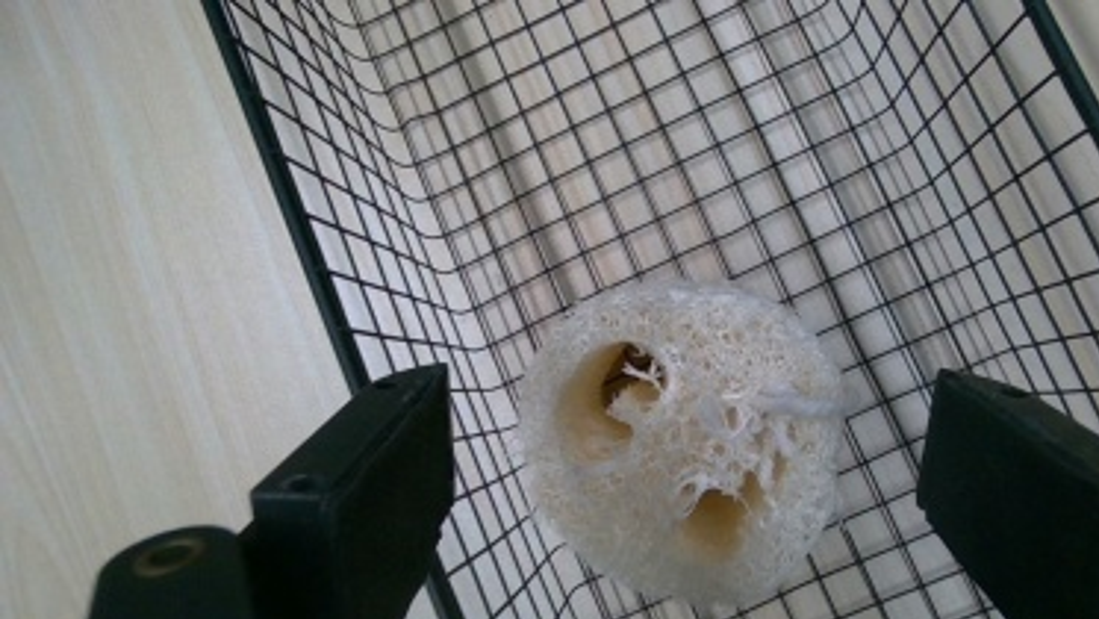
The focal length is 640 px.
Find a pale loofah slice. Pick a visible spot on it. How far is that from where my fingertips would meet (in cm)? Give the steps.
Where the fingertips would meet: at (674, 390), depth ~ 11.2 cm
Pale loofah slice: at (679, 443), depth ~ 11.6 cm
Ahead = object depth - fingertip depth = 11.6 - 11.2 = 0.4 cm
Right of the fingertips ~ 0.1 cm
Down from the fingertips ~ 1.0 cm
Straight-line distance = sqrt(ahead**2 + right**2 + down**2) = sqrt(0.4**2 + 0.1**2 + 1.0**2) = 1.1 cm
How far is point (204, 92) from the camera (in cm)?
22.0
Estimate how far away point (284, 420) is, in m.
0.21
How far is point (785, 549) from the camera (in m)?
0.11
